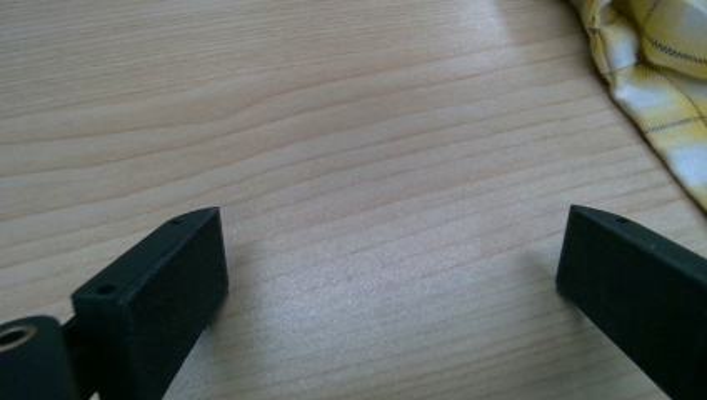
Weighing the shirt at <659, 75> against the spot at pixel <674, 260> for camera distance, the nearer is the spot at pixel <674, 260>.
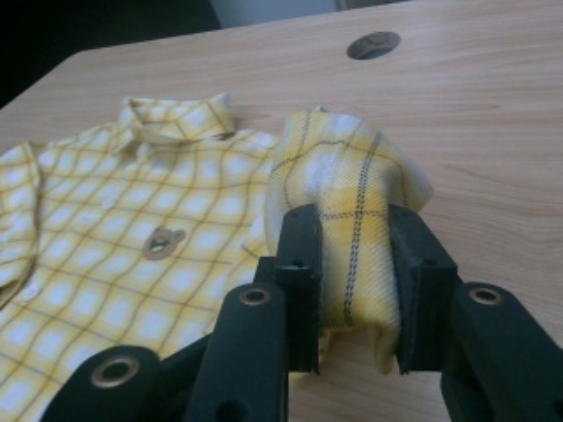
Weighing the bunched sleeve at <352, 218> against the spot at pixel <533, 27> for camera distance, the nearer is the bunched sleeve at <352, 218>.
